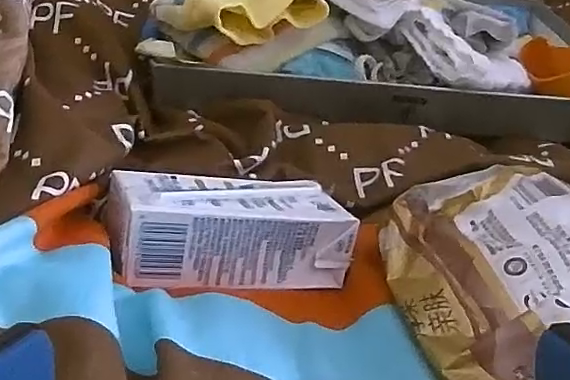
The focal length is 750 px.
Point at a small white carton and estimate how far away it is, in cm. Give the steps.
Position in the image: (227, 231)
Edge pixels: (108, 228), (354, 243)
Size in the image = sqrt((354 - 108)**2 + (243 - 228)**2) = 246 px
Physical size ~ 11.8 cm
Distance = focal length * physical size / size in the image = 750 * 11.8 / 246 = 36.0 cm
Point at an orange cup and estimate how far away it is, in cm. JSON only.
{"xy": [562, 66], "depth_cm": 54.1}
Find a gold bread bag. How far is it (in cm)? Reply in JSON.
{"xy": [537, 301], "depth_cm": 29.8}
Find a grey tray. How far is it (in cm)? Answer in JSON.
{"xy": [387, 101], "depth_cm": 48.6}
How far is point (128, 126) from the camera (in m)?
0.401
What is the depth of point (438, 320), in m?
0.310
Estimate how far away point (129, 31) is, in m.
0.512
